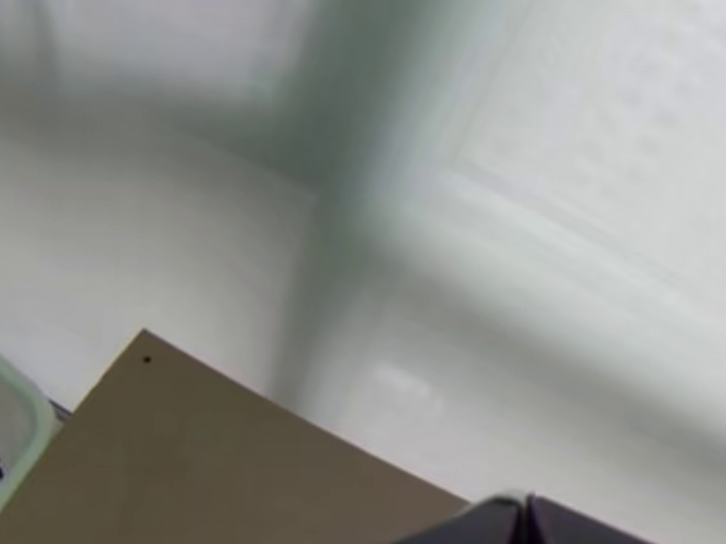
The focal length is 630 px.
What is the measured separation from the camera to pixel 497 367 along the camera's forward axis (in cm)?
51.8

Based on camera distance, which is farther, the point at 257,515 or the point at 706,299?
the point at 257,515

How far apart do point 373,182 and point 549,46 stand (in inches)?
6.34

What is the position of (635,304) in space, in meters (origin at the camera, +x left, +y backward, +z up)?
(-0.198, -0.432, -0.022)

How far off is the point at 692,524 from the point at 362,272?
41.7 centimetres

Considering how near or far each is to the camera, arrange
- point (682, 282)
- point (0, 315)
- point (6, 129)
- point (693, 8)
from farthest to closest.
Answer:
1. point (0, 315)
2. point (6, 129)
3. point (682, 282)
4. point (693, 8)

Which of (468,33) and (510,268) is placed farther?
(510,268)

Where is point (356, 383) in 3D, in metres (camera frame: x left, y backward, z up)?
(0.007, -0.593, -0.105)

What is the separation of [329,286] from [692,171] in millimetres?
301

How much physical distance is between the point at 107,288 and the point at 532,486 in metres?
0.48

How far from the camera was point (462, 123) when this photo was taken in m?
0.40

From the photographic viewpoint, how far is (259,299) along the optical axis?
0.57 m

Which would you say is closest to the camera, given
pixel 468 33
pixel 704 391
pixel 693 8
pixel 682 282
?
pixel 693 8

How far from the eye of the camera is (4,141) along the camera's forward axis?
0.56 metres

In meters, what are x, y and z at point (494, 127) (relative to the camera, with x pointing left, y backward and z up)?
(-0.081, -0.395, 0.094)

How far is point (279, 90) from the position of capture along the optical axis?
43.3cm

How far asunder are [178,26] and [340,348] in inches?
12.25

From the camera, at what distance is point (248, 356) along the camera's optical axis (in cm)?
61.9

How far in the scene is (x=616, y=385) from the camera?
1.576 ft

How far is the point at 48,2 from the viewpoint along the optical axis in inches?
17.75

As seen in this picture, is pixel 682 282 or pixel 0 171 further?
pixel 0 171

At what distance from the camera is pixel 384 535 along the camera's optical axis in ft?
1.55

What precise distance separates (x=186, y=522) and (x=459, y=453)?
0.28m
